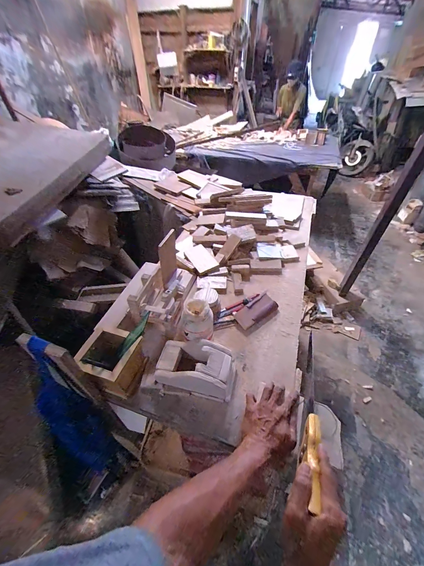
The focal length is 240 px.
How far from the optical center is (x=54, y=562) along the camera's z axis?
0.621 feet

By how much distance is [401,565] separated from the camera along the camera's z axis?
960 mm

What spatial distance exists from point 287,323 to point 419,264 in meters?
2.234

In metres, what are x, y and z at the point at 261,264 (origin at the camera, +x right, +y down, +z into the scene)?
(0.172, -0.064, 0.828)

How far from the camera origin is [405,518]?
105.5 centimetres

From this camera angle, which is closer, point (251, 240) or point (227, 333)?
point (227, 333)

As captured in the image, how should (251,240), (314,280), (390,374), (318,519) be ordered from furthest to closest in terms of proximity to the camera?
1. (314,280)
2. (390,374)
3. (251,240)
4. (318,519)

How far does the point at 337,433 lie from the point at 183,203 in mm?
1011

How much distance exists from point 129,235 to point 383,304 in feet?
6.407

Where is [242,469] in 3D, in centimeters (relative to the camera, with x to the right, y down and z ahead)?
(4.9, 30.0, 38.4)

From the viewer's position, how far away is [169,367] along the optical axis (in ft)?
1.800

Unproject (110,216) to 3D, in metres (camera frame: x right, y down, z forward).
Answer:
(-0.494, -0.325, 1.163)

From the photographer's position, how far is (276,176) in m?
2.253

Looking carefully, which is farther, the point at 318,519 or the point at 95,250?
the point at 95,250

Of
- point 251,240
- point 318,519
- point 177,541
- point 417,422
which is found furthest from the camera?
point 417,422

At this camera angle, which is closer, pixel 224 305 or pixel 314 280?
pixel 224 305

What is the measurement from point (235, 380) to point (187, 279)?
352 mm

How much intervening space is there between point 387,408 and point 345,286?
77.7 centimetres

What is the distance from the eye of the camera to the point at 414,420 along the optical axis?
132.3 centimetres

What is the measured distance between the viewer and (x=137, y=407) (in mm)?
550

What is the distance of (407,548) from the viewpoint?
0.991 meters

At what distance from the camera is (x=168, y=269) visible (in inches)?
28.92

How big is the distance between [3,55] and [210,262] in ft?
7.410
